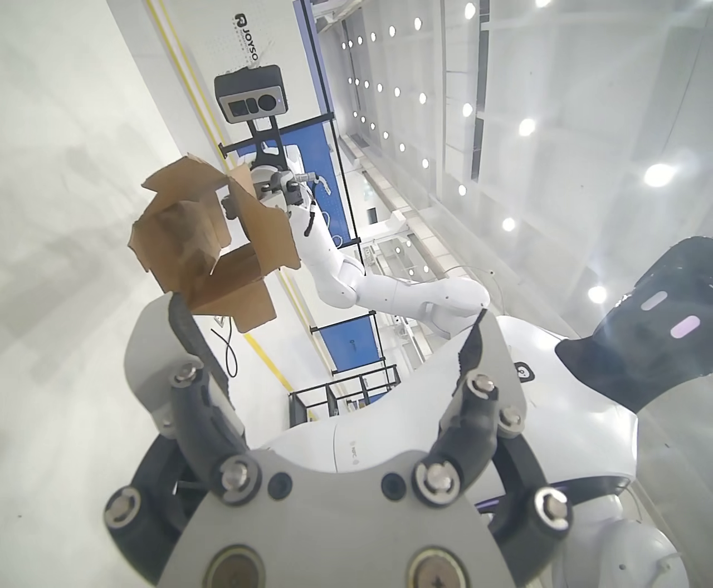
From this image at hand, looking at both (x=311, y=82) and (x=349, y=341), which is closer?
(x=311, y=82)

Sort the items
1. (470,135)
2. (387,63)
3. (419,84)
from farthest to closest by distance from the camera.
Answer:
(387,63)
(419,84)
(470,135)

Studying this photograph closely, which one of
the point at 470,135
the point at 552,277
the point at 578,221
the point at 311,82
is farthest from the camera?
the point at 470,135

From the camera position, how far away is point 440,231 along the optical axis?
19.945 ft

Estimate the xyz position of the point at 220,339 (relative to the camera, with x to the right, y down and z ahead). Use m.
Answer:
(-0.760, 0.257, 1.671)

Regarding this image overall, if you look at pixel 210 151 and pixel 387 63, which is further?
pixel 387 63

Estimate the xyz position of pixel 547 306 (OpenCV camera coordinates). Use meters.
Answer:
(3.424, 0.122, 4.298)

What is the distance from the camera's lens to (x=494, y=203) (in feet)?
15.49

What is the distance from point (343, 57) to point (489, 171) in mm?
4699

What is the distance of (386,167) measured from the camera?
23.308ft

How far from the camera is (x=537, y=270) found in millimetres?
4324

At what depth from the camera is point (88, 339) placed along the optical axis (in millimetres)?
257

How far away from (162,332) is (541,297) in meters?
5.49

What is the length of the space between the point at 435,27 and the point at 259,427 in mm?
6421

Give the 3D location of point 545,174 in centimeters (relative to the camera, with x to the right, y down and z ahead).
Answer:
(294.3, -179.6, 368.1)

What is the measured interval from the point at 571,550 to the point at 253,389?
6.309 ft

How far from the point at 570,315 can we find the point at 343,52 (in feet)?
24.21

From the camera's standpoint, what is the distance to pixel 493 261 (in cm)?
500.0

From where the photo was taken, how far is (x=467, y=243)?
17.902 feet

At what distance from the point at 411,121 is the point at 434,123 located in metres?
0.90

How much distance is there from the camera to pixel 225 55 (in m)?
2.15

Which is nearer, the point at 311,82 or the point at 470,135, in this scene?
the point at 311,82

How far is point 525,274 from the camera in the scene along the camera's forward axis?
4.61 m
